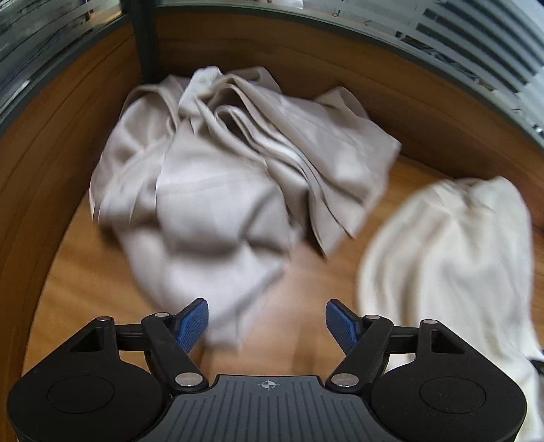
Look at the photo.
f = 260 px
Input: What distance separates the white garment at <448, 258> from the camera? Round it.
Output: ~19 cm
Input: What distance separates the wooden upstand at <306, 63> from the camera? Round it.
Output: ~26 cm
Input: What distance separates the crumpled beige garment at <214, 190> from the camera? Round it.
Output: ~16 cm
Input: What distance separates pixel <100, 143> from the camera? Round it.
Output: ~22 cm
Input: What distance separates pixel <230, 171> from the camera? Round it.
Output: ~17 cm
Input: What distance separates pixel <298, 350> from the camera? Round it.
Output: ~19 cm
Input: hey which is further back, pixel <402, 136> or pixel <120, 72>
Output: pixel <402, 136>
